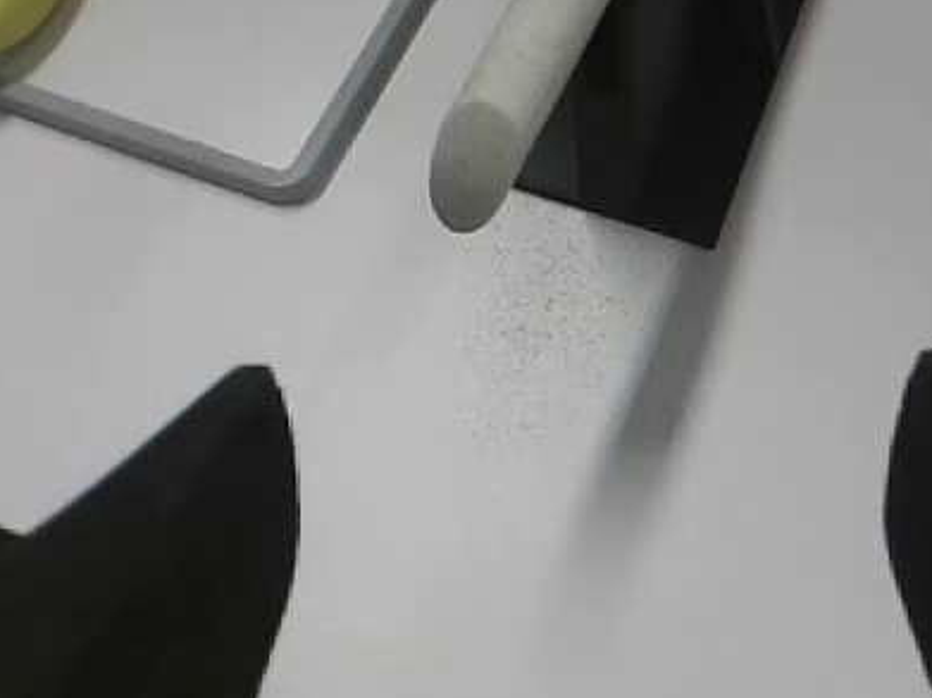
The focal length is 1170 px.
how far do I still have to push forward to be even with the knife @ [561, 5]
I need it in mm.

154 millimeters.

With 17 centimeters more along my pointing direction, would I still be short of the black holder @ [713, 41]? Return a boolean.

True

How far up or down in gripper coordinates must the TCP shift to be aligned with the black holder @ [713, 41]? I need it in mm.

45 millimeters down.

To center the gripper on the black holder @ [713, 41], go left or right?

Right.

